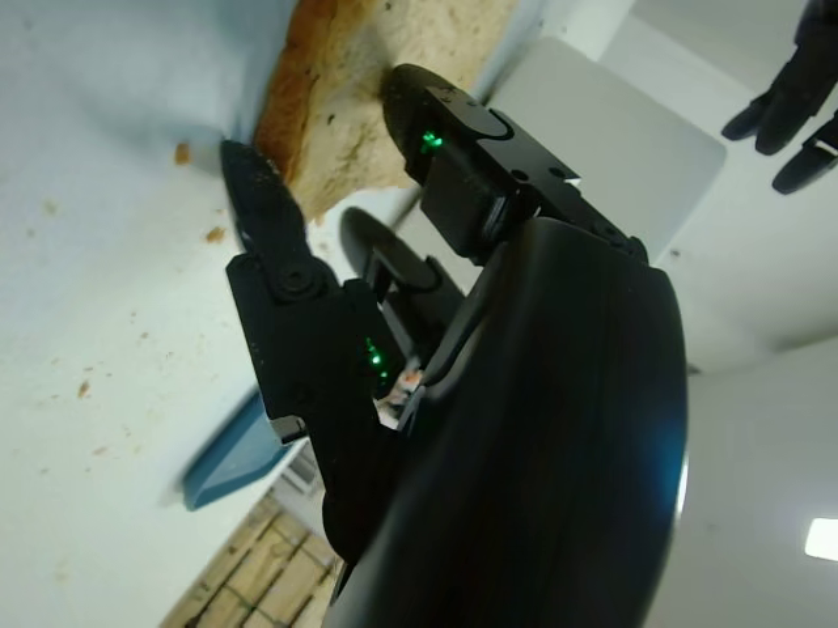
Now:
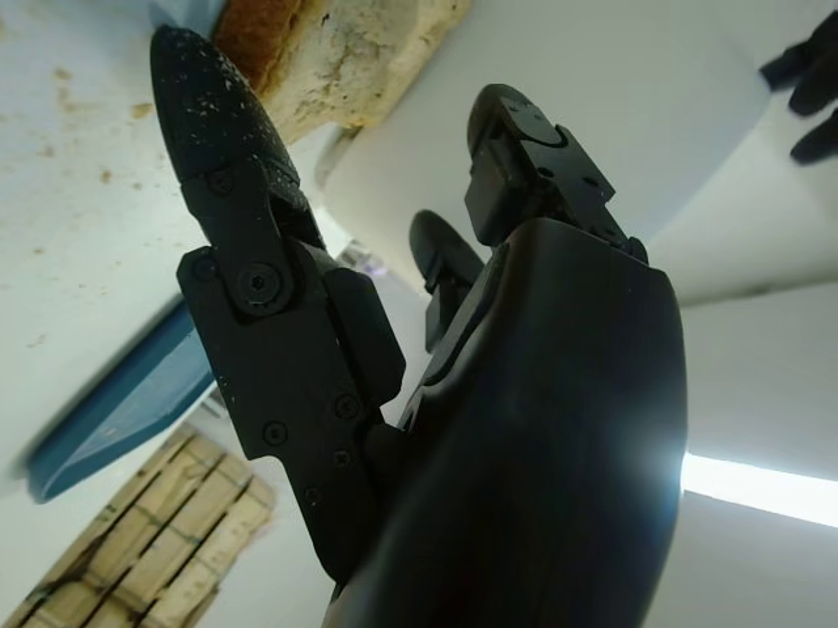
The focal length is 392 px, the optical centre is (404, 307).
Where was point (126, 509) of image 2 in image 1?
[218, 589]
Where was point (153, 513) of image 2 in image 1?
[243, 594]
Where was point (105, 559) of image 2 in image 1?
out of view
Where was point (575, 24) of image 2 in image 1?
[549, 133]
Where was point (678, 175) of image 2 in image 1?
[656, 228]
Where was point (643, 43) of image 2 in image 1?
[606, 136]
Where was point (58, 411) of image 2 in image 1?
[207, 438]
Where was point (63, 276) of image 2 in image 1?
[229, 339]
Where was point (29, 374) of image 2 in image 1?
[201, 404]
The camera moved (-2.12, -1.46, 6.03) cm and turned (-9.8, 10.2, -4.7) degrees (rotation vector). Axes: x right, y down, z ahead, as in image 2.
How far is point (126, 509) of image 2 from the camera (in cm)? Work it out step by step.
Match in image 1: (218, 589)
Lens distortion: small
Without the rotation = (218, 589) rotated by (9.8, -10.2, 4.7) degrees = (128, 503)
Disparity in y = 503 - 509 = -6 px, too small to triangulate
Estimated depth: about 268.8 cm
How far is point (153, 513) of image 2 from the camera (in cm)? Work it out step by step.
Match in image 1: (243, 594)
Lens distortion: small
Without the rotation = (243, 594) rotated by (9.8, -10.2, 4.7) degrees = (155, 507)
Disparity in y = 507 - 513 = -6 px, too small to triangulate
Estimated depth: about 277.8 cm
